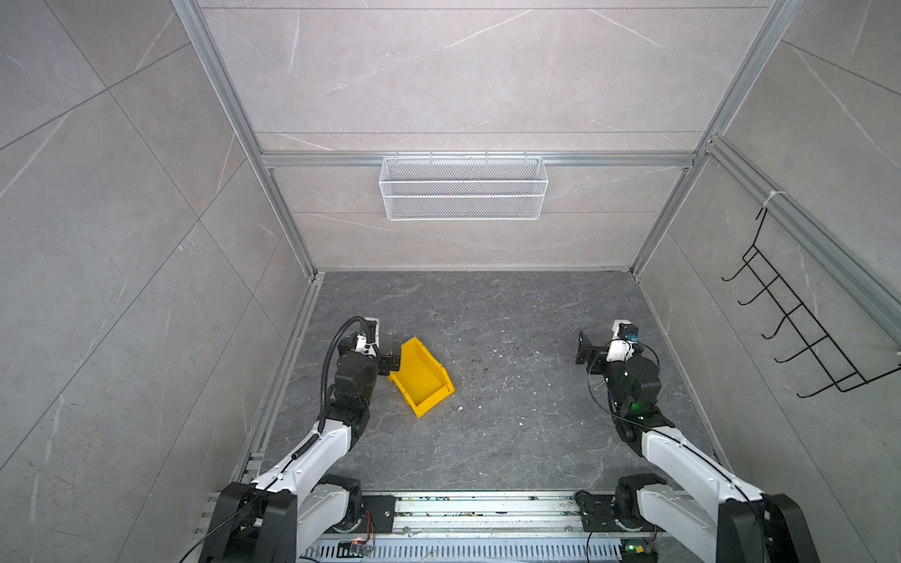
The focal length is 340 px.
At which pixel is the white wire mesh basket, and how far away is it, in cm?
(407, 193), 90.4 cm
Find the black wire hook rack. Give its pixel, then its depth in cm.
(842, 376), 59.9 cm
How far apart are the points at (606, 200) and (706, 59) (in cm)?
38.2
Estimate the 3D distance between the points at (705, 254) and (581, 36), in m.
0.648
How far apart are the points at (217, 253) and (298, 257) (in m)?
0.388
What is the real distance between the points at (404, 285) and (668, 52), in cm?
93.5
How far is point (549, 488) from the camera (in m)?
0.790
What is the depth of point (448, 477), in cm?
80.1
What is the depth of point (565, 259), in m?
1.242
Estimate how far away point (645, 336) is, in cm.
105.8
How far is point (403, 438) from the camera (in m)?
0.859
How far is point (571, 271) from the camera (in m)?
1.247
